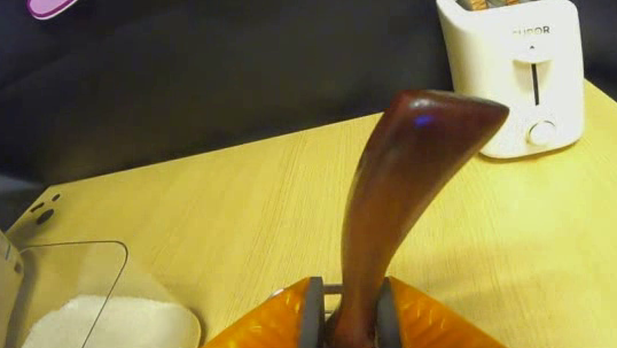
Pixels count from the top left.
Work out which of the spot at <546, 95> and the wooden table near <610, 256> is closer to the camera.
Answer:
the wooden table near <610, 256>
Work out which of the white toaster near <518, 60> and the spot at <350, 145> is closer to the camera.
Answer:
the white toaster near <518, 60>
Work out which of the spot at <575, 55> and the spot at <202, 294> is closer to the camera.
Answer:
the spot at <575, 55>
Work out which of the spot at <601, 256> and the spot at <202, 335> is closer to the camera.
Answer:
the spot at <601, 256>
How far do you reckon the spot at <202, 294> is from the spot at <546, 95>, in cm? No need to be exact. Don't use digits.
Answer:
thirty-eight centimetres
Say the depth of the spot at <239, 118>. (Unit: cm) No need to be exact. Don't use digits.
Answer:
fifty-four centimetres
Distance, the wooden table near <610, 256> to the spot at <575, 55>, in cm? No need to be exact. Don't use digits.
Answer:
twenty centimetres
